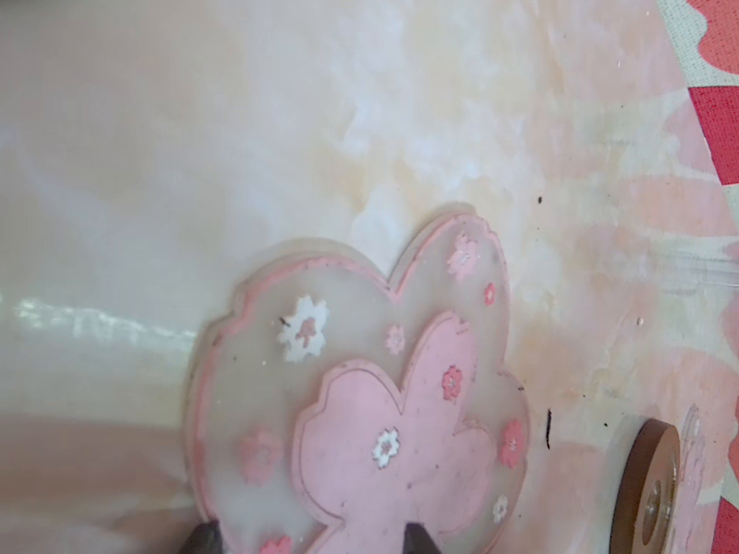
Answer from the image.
[request] Is the spot at pixel (x=127, y=501) less than 17 centimeters away from where the picture was taken?
[reply] yep
[request] Is the camera more than 7 centimeters away from the spot at pixel (x=336, y=516)?
[reply] yep
[request] Say whether the spot at pixel (x=404, y=461) is located less than 10 centimeters from the camera that shot this.
[reply] nope
[request] If you measured from the camera, would the spot at pixel (x=311, y=1) or the spot at pixel (x=21, y=265) be closer? Reply in plain English.
[reply] The spot at pixel (x=21, y=265) sits closer.
[request] From where this photo was taken, how far away is the spot at pixel (x=123, y=206)? Reply in plain English.
[reply] It's roughly 7.5 centimeters from the lens.
